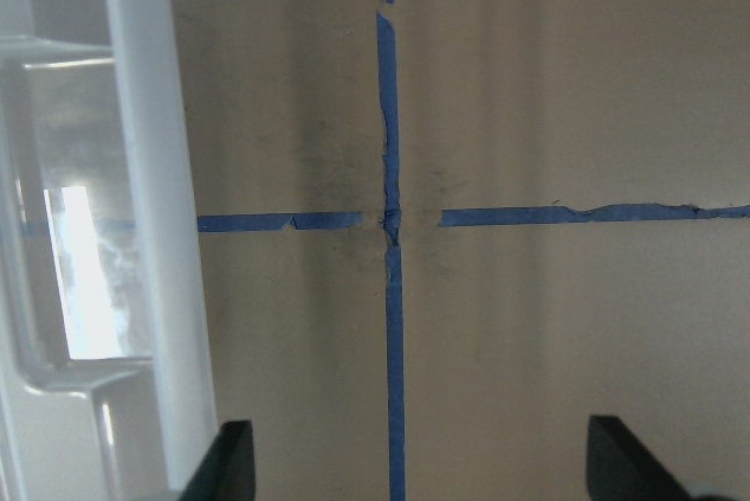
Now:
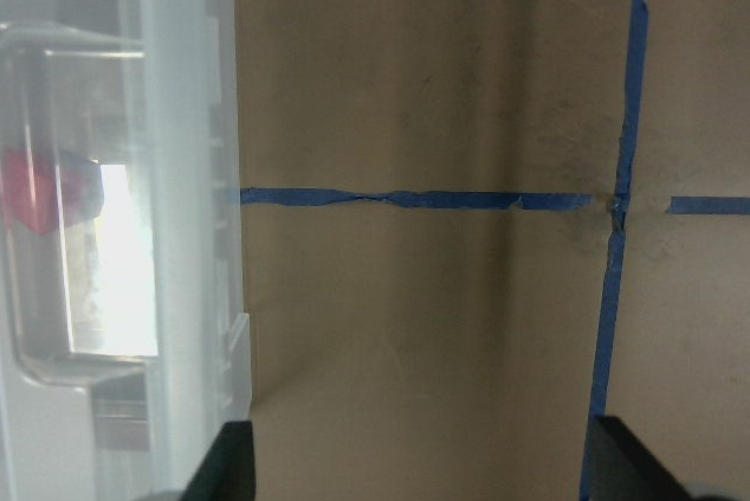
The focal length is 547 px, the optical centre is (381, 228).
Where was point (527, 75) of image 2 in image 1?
[282, 99]
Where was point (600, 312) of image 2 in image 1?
[385, 325]
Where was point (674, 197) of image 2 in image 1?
[445, 210]
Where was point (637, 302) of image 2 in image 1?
[420, 314]
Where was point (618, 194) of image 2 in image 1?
[388, 210]
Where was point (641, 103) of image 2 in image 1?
[399, 120]
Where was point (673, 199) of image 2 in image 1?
[444, 212]
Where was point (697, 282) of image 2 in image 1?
[478, 292]
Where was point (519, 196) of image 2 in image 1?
[291, 216]
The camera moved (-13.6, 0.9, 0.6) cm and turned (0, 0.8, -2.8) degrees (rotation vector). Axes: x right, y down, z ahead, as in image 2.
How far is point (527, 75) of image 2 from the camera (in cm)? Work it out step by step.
In image 1: (282, 99)
Lens distortion: small
Corrected for the turn = (282, 99) rotated by (0, -0.8, 2.8) degrees = (281, 94)
Shift in x = 281 - 527 = -246 px
Pixels from centre = 281 - 381 = -100 px
Depth = (focal length * move right - pixels from centre * move ahead) / shift = (547 * (-13.6) - (-100) * 0.6) / (-246) = (-7439.2 - (-60)) / (-246) = -7379.2 / (-246) = 30.0 cm
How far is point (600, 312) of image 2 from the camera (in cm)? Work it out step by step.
In image 1: (385, 325)
Lens distortion: small
Corrected for the turn = (385, 325) rotated by (0, -0.8, 2.8) degrees = (373, 325)
Shift in x = 373 - 600 = -227 px
Pixels from centre = 373 - 381 = -8 px
Depth = (focal length * move right - pixels from centre * move ahead) / shift = (547 * (-13.6) - (-8) * 0.6) / (-227) = (-7439.2 - (-4.8)) / (-227) = -7434.4 / (-227) = 32.8 cm
